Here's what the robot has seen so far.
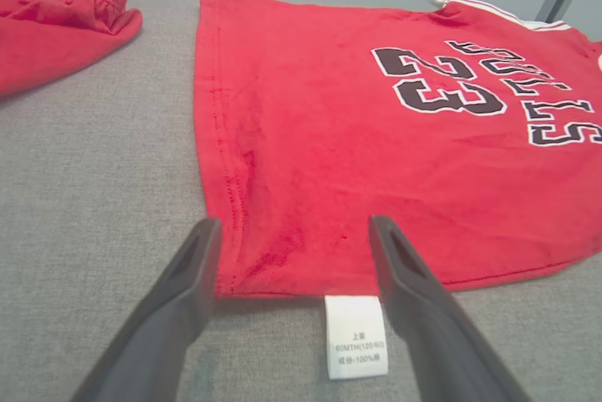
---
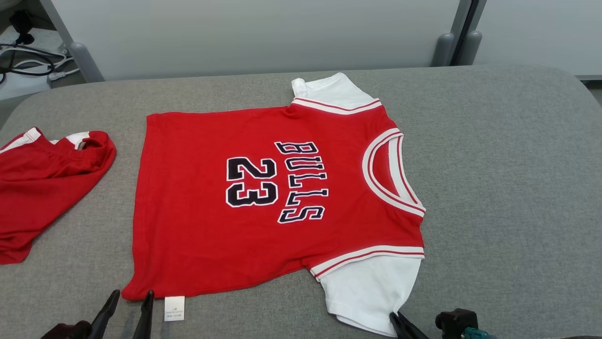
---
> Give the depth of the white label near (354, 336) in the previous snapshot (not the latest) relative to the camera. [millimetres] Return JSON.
{"estimate_mm": 153}
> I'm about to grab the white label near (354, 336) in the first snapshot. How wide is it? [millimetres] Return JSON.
{"estimate_mm": 25}
